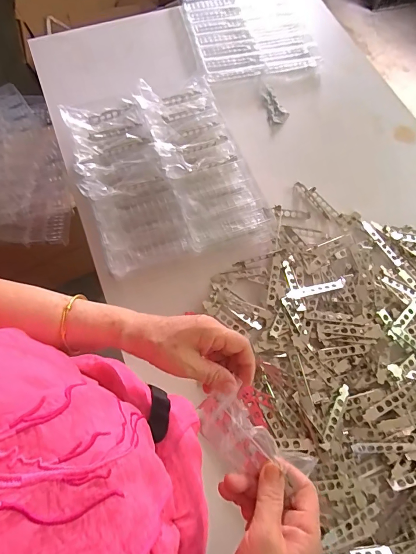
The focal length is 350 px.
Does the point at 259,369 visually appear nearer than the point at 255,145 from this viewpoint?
Yes

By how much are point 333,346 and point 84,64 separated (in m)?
1.018

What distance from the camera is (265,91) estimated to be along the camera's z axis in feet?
3.057

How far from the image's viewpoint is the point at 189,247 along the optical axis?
69.0 cm

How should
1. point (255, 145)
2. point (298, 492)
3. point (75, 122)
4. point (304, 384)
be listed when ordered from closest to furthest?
point (298, 492) < point (304, 384) < point (75, 122) < point (255, 145)

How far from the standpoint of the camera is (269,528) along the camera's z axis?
1.032 ft

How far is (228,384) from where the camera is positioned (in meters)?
0.373

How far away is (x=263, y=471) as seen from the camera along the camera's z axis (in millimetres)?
356

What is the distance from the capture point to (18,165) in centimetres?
100.6

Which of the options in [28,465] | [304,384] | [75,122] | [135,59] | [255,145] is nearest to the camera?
[28,465]

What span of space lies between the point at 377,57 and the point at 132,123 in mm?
1846

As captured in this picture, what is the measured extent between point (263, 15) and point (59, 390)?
117.6 centimetres

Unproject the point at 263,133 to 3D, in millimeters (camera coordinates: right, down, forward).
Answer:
(144, -377, 890)

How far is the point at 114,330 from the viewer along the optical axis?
376 millimetres

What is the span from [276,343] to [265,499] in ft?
1.220

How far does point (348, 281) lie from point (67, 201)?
84.3 cm

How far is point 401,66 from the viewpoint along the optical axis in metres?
1.903

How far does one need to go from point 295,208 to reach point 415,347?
1.266 feet

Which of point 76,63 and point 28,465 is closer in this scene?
point 28,465

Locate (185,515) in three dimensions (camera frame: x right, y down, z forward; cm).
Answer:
(-2.2, 22.7, 33.9)

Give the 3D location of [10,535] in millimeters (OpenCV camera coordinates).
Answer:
(-93, 121, 166)

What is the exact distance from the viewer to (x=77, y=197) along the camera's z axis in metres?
1.062

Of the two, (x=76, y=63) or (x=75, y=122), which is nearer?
(x=75, y=122)
